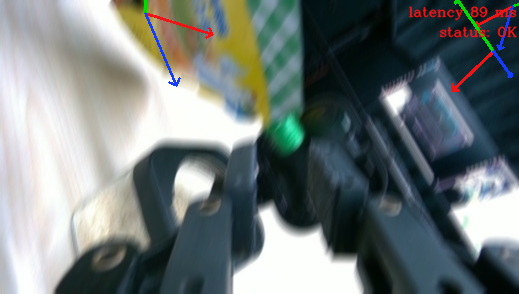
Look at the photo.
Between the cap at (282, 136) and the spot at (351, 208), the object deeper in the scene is the cap at (282, 136).
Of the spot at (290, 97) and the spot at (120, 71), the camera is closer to the spot at (290, 97).
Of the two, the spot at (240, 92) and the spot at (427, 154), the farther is the spot at (427, 154).
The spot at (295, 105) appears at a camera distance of 13.5 cm.
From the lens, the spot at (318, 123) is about 17.6 cm away.
